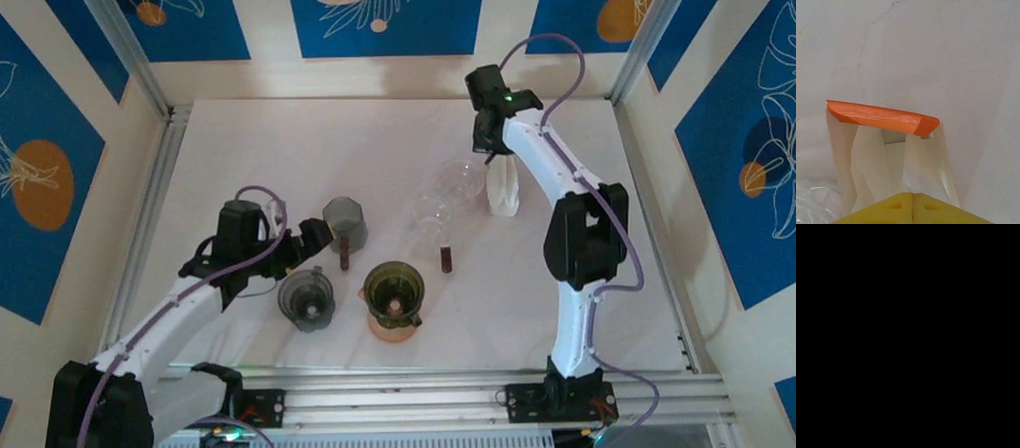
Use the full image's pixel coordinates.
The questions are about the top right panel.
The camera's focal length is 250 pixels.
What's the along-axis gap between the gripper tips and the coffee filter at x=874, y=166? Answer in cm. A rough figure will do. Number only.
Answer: 11
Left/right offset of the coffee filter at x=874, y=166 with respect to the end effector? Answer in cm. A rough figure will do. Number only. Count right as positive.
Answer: -3
